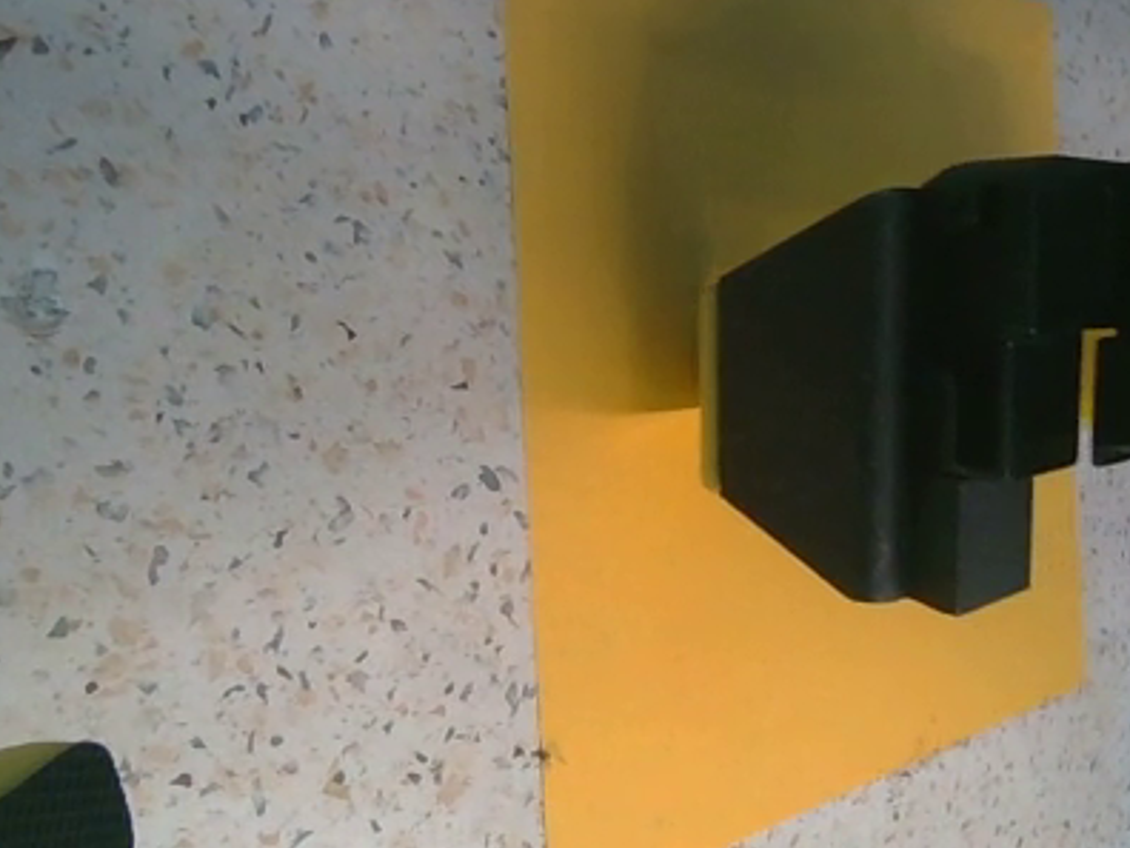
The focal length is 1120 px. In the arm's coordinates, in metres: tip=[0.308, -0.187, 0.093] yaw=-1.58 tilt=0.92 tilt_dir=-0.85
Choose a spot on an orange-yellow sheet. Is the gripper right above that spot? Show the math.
Orange-yellow sheet: at (734, 61)
Spot straight below the gripper: (232, 680)
Offset right in the image ≈ 0.101 m
Offset up in the image ≈ 0.114 m
Image right, in the arm's axes = (cos(yaw), sin(yaw)) = (cos(-1.58), sin(-1.58)) = (-0.009, -1.000)
Image up, in the arm's axes = (-sin(yaw), cos(yaw)) = (1.000, -0.009)
Move = offset right · image right + offset up · image up = 0.101 · (-0.009, -1.000) + 0.114 · (1.000, -0.009) = (0.113, -0.102) m
Target = tip + move = (0.308, -0.187) + (0.113, -0.102) = (0.421, -0.289) m
Distance to move = √(0.113² + (-0.102)²) = 0.152 m
Lined up (within 0.02 m)? 0.152 ≥ 0.02, so no
